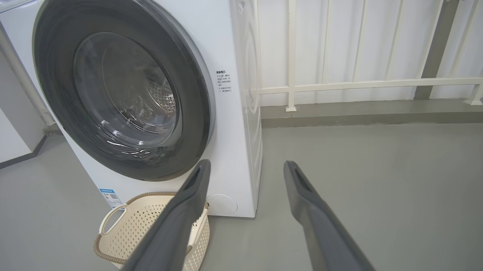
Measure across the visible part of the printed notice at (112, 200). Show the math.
Physical span ≈ 7.7 cm
Edge pixels: (105, 189), (117, 206)
Apparent span = √((117 - 105)² + (206 - 189)²) = 21 px
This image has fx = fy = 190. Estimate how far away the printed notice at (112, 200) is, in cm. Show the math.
Depth = focal length × physical span / apparent span = 190 × 7.7 / 21 = 69.7 cm
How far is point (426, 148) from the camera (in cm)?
82.4
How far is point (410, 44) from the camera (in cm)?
100.5
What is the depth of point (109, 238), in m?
0.500
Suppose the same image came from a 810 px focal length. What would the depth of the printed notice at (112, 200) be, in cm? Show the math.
Depth = focal length × physical span / apparent span = 810 × 7.7 / 21 = 297.0 cm
